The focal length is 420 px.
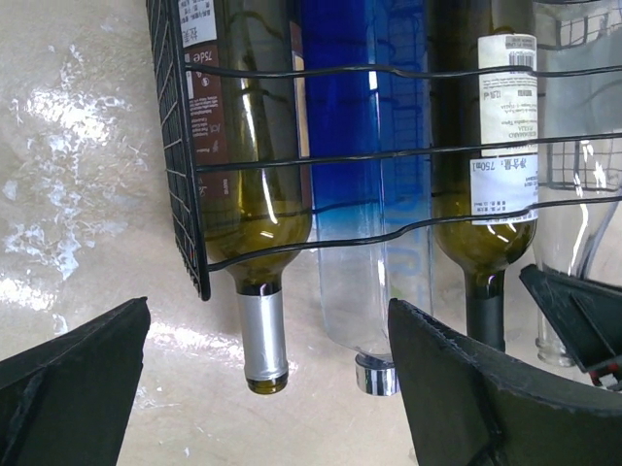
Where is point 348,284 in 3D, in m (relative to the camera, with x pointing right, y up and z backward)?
(0.025, -0.035, -0.286)

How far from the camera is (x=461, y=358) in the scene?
0.304 ft

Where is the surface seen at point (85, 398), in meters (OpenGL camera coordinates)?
(-0.053, -0.039, -0.094)

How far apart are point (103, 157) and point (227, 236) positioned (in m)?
0.105

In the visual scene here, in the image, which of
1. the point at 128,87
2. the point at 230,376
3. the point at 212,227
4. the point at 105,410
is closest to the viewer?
the point at 105,410

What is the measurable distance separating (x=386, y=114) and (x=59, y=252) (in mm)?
223

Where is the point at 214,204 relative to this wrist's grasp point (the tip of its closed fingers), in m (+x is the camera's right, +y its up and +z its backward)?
(-0.038, 0.041, -0.079)

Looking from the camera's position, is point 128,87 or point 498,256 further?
point 498,256

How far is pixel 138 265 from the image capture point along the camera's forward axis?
0.281 metres

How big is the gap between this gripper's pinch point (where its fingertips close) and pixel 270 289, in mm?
108

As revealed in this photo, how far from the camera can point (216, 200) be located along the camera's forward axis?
0.739 ft

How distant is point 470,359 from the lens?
92mm

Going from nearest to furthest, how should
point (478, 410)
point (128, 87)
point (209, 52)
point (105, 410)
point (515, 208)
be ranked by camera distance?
point (478, 410)
point (105, 410)
point (209, 52)
point (128, 87)
point (515, 208)

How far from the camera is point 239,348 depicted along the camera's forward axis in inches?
12.60

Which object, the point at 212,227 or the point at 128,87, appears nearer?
the point at 212,227

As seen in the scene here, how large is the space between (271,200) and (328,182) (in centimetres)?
4.9

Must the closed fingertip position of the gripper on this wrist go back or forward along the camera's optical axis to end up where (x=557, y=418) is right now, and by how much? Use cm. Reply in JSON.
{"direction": "back", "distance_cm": 8.7}

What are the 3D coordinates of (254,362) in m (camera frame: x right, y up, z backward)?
(-0.036, -0.082, -0.261)

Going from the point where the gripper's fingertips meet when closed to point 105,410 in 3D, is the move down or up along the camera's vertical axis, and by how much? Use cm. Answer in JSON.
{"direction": "down", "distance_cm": 2.1}

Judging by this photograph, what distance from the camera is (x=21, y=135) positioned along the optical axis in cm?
24.2

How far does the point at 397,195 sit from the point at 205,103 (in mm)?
127

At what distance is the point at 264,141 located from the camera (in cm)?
22.3

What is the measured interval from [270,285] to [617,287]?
0.829 ft

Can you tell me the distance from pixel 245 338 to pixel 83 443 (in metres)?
0.168

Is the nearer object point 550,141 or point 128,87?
point 128,87

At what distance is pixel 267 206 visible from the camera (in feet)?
0.760

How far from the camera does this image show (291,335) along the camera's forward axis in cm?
33.6
